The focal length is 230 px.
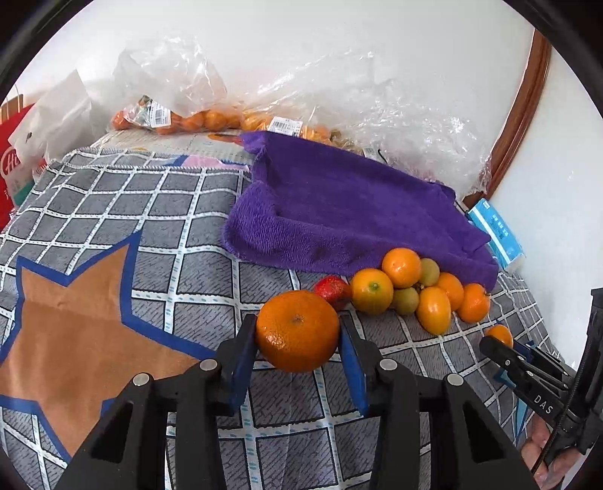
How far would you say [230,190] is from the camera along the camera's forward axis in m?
0.205

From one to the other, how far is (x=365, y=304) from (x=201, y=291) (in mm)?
105

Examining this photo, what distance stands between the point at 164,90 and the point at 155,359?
29.7 cm

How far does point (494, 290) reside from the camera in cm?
25.0

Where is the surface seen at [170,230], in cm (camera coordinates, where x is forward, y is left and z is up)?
(15.8, 9.7, 2.4)

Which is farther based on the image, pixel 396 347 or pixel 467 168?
pixel 467 168

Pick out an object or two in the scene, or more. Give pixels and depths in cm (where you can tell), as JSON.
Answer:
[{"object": "red fruit", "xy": [332, 288], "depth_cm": 14.7}, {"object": "grey checked cloth", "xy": [151, 211], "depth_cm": 16.5}, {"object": "red paper bag", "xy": [9, 167]}]

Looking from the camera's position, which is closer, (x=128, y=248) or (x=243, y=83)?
(x=128, y=248)

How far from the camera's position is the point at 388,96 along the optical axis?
14.20 inches

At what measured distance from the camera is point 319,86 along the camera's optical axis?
0.321 m

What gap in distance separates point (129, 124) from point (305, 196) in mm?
327

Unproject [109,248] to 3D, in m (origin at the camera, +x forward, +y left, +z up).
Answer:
(0.127, 0.136, 0.010)

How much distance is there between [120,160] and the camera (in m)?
0.196

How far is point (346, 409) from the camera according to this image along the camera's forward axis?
0.345 ft

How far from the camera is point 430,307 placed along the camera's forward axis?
0.160 m

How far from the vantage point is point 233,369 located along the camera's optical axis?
74mm

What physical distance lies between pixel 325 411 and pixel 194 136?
36.5cm

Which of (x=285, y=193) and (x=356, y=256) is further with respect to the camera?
(x=285, y=193)
